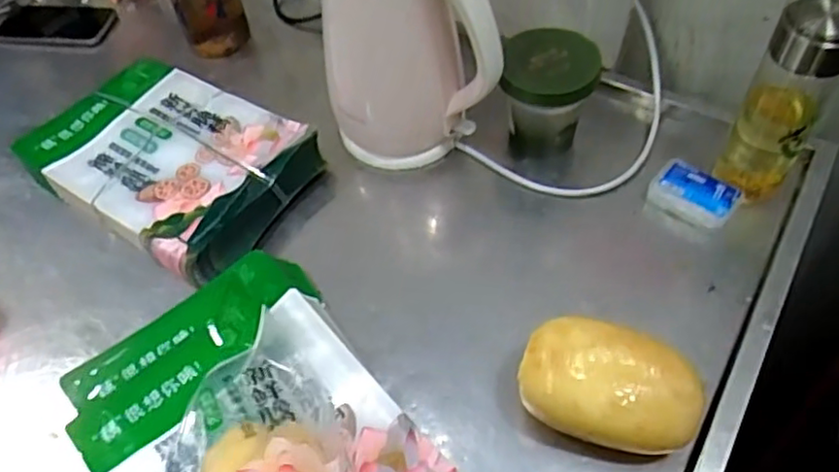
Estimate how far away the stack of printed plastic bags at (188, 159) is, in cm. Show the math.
Endpoints: (12, 145), (324, 167)
True size ≈ 35.2 cm
Size in pixels = sqrt((324 - 12)^2 + (167 - 145)^2) = 313 px
Focal length ≈ 650 px
Distance from the camera = focal length * true size / size in pixels = 650 * 35.2 / 313 = 73.1 cm
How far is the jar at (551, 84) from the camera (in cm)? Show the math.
Endpoints: (548, 27), (548, 155)
True size ≈ 13.6 cm
Size in pixels = 155 - 27 = 128 px
Distance from the camera = focal length * true size / size in pixels = 650 * 13.6 / 128 = 69.1 cm
